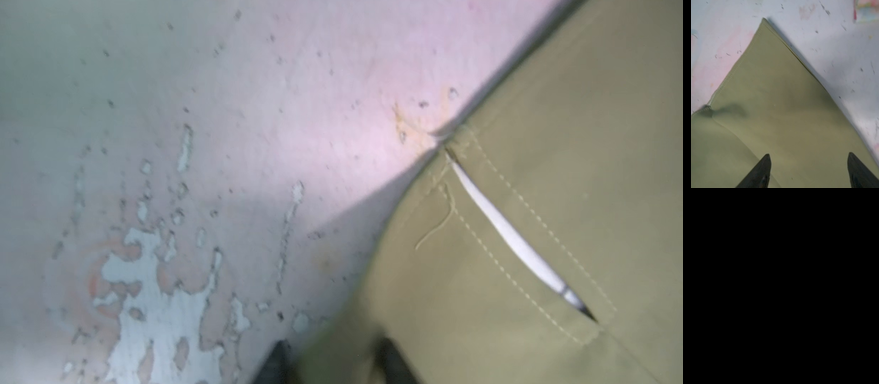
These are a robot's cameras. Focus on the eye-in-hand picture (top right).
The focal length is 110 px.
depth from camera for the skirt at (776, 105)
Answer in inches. 7.5 in.
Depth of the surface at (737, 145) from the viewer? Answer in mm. 219 mm.
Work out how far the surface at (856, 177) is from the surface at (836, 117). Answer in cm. 9.3 cm.
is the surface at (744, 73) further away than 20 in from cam No.
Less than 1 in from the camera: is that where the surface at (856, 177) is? No.
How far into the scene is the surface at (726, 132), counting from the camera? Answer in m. 0.231 m.
